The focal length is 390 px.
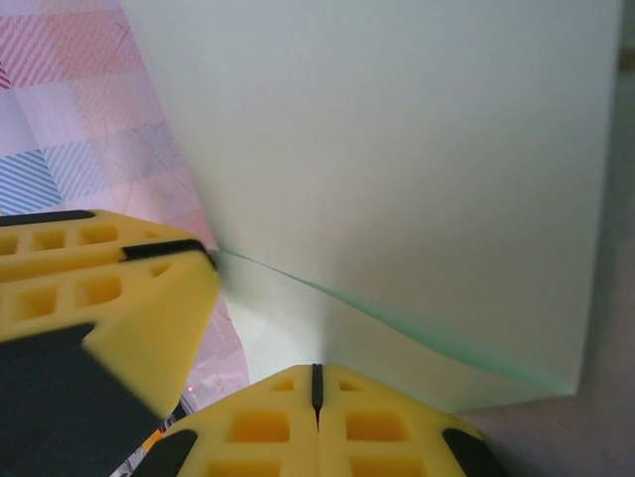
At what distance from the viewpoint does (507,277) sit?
4.7 cm

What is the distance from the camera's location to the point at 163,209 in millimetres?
158

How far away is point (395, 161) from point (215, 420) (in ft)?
0.17

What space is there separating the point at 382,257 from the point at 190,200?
84 millimetres

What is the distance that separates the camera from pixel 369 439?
71 millimetres

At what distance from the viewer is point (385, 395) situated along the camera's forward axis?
0.243 ft

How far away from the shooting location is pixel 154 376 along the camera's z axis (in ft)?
0.29

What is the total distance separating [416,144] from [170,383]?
81 millimetres

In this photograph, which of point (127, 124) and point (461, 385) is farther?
point (127, 124)

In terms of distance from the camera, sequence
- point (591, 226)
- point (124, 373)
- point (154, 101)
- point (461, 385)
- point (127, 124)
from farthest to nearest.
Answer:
point (127, 124) > point (154, 101) > point (124, 373) > point (461, 385) > point (591, 226)

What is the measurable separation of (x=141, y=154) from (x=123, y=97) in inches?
0.84

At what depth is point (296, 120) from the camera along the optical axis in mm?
67

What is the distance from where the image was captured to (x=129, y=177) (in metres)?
0.18

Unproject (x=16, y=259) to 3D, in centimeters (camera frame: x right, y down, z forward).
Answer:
(-7.2, 0.5, 9.4)

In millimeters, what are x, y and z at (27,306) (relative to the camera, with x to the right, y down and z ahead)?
(-63, 15, 85)

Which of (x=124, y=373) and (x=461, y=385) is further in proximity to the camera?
(x=124, y=373)

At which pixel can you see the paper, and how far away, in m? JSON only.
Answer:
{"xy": [397, 149], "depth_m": 0.052}

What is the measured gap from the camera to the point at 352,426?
0.225ft
